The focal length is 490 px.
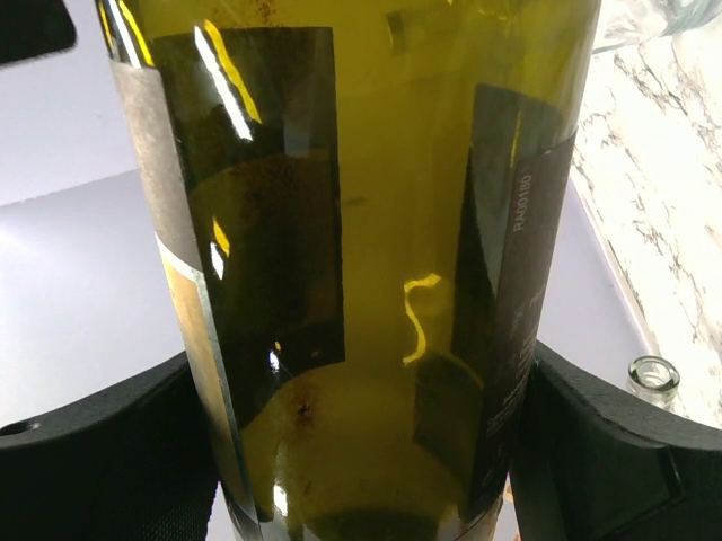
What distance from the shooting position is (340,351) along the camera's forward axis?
72mm

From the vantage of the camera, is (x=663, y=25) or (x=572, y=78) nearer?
(x=572, y=78)

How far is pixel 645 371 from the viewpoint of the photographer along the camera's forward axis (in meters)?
0.302

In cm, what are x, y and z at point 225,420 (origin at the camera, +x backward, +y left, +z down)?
(-8.6, 2.3, 2.6)

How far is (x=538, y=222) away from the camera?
71mm

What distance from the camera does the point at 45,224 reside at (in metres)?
0.798

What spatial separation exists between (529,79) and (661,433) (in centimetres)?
5.3

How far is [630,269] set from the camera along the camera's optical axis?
1.907ft

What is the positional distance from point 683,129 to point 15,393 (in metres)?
0.863

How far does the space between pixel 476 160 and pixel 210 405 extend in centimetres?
6.2

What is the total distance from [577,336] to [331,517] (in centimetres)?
60.5

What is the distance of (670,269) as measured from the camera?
49.0cm

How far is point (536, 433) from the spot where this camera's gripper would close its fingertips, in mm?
59

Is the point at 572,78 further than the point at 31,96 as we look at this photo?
No

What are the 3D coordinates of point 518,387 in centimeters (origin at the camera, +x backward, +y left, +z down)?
(-8.9, -2.9, 2.2)

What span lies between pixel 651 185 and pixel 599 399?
0.488 m

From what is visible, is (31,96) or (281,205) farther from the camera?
(31,96)

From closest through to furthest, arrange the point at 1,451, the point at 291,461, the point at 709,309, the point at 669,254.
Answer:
1. the point at 1,451
2. the point at 291,461
3. the point at 709,309
4. the point at 669,254

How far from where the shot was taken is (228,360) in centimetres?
7.7

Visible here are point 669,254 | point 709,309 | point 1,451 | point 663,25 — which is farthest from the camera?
point 669,254

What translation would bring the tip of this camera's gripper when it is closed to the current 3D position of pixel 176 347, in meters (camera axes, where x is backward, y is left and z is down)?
(-0.551, 0.260, 0.088)

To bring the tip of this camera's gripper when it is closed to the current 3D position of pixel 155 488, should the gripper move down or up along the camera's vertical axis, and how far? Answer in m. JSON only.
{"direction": "down", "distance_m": 0.020}

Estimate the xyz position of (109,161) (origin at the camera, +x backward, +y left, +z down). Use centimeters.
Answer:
(-79.4, 39.4, -17.1)

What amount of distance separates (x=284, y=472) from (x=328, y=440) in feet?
0.039

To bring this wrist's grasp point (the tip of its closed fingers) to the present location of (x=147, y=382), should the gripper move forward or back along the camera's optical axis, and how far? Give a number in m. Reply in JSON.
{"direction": "back", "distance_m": 0.049}

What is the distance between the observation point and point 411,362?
0.074 meters

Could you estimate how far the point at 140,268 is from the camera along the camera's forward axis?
2.473ft
